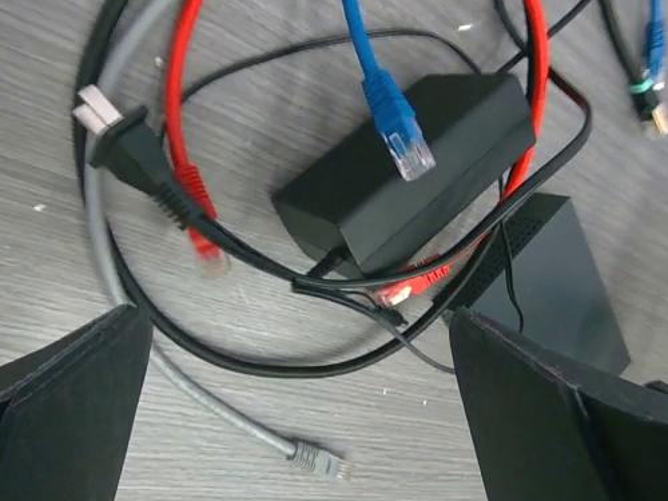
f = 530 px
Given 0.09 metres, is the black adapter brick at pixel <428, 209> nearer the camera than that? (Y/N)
N
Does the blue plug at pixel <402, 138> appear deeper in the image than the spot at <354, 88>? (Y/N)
N
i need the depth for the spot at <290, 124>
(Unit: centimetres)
23.8 centimetres
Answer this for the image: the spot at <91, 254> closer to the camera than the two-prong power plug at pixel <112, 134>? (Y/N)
N
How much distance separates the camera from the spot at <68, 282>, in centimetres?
20.4 centimetres
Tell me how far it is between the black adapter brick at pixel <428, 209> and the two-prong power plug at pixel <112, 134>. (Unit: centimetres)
12.0 centimetres
